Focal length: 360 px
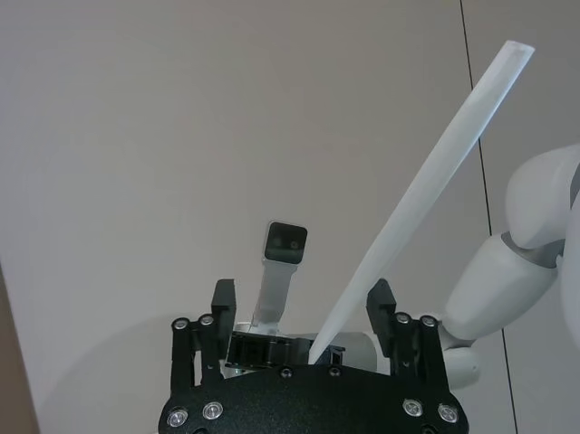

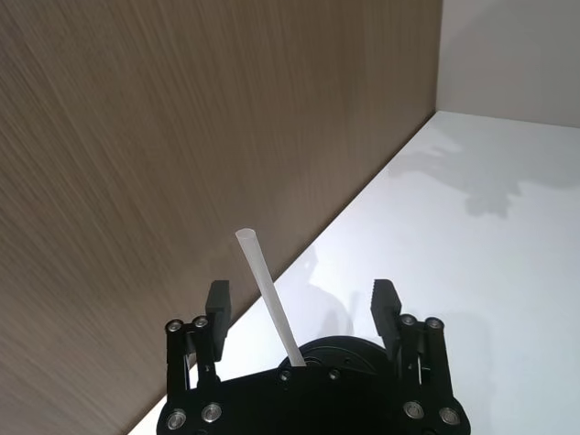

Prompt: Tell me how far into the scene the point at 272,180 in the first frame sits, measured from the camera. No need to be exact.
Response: 77 centimetres

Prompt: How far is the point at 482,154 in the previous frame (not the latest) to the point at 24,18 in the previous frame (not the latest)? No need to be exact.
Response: 102 centimetres

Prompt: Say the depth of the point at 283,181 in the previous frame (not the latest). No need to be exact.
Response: 77 centimetres

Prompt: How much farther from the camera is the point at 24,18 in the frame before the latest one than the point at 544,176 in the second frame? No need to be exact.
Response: 17 centimetres

